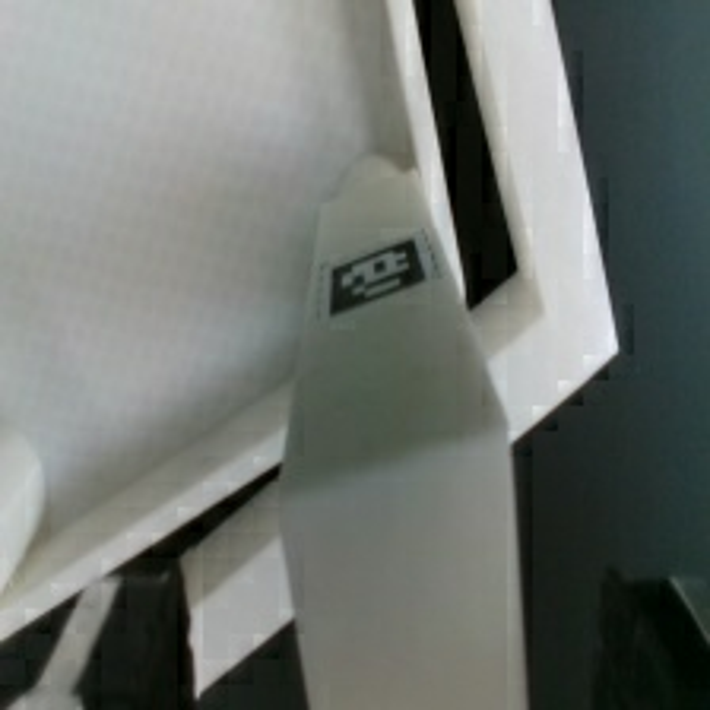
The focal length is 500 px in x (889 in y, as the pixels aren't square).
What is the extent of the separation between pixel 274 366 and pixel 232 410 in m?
0.02

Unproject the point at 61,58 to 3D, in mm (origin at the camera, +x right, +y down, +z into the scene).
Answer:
(-103, -57, 174)

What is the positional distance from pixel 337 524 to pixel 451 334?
0.095ft

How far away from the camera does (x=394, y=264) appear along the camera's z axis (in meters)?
0.11

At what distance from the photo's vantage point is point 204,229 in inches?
7.39

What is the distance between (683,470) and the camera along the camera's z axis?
21.4 centimetres

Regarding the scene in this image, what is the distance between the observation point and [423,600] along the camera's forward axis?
70 millimetres

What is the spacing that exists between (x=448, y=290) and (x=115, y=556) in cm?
14.8

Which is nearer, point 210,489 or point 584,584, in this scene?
point 210,489

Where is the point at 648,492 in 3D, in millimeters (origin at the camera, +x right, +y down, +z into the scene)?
(123, 35, 215)

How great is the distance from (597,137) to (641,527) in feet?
0.33

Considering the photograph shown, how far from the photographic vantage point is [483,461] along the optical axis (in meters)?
0.07

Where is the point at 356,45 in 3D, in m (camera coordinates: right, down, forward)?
(-0.001, -0.060, 0.176)

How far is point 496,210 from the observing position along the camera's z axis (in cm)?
18.8

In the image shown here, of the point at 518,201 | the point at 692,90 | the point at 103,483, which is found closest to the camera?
the point at 518,201

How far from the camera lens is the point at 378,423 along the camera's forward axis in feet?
0.24

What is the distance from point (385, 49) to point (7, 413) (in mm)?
169

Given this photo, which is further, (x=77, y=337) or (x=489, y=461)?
(x=77, y=337)

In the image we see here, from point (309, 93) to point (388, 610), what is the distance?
132mm

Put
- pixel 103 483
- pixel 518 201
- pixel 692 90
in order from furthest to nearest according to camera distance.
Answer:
1. pixel 103 483
2. pixel 692 90
3. pixel 518 201

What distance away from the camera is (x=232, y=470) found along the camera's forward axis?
179mm

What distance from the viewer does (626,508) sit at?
0.710 ft
